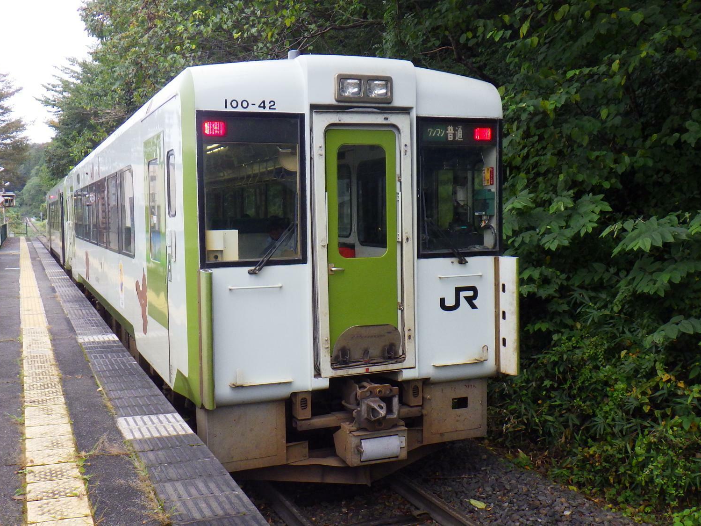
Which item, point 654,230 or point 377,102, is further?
point 654,230

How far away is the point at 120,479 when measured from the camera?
4.01m

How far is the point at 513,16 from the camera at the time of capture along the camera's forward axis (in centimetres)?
749

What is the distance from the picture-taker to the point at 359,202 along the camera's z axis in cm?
529

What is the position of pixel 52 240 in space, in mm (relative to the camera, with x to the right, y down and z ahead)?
(-10422, -785, 25642)

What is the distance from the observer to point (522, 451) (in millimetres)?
6912

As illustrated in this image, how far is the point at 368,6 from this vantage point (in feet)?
33.9

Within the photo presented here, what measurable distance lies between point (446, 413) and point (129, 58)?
910 cm

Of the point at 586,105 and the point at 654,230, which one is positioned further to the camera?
the point at 586,105

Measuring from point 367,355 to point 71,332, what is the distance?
4886 millimetres

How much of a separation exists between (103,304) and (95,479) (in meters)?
6.90

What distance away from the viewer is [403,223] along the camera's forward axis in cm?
522

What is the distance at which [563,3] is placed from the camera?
731cm

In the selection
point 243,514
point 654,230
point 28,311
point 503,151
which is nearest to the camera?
point 243,514

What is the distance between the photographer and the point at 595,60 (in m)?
7.64

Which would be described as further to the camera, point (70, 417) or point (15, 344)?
point (15, 344)

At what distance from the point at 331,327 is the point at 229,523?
5.96 feet

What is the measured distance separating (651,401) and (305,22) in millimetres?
7057

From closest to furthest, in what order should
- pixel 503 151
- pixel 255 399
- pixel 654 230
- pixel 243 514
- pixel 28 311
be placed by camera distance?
pixel 243 514 < pixel 255 399 < pixel 654 230 < pixel 503 151 < pixel 28 311

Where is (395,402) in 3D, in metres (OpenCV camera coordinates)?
(0.31, 0.97, 5.21)

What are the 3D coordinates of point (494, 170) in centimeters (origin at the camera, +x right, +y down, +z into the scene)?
(106, -69, 561)

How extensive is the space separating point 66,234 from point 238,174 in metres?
14.0

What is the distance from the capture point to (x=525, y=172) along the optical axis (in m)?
7.66
